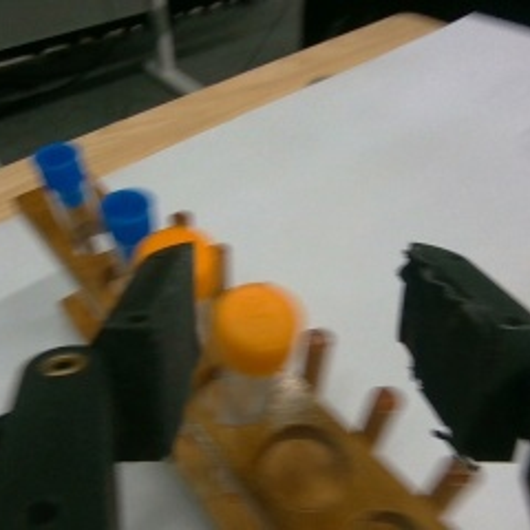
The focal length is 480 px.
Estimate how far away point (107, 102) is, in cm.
171.1
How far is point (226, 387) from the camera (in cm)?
12.1
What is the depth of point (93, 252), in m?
0.18
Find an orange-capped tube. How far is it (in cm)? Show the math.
Pixel: (252, 336)
Endpoints: (217, 353), (288, 353)
Size in the image = 288 - 217 = 71 px
True size ~ 1.6 cm
Depth = focal length * true size / size in the image = 480 * 1.6 / 71 = 10.8 cm
